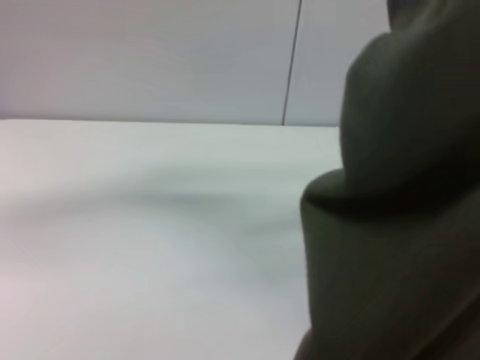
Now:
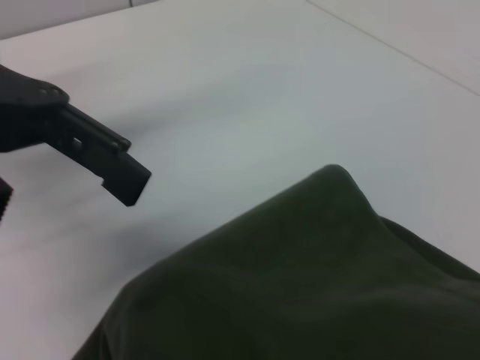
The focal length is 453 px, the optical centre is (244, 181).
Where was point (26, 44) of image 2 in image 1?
[186, 132]
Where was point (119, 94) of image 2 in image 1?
[268, 198]
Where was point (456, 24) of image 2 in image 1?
out of view
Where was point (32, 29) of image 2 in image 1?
[193, 122]
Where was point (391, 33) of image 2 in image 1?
out of view
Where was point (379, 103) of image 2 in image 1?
out of view
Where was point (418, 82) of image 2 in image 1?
out of view
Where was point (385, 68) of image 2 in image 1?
out of view
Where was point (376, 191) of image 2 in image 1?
out of view
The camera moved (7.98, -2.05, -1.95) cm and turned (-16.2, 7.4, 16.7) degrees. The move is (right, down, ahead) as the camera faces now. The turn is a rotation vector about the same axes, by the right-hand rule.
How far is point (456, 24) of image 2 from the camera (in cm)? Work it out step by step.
Match in image 1: out of view, so can't triangulate
Depth: about 52.8 cm
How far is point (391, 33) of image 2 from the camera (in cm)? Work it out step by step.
Match in image 1: out of view, so can't triangulate
Depth: about 52.8 cm
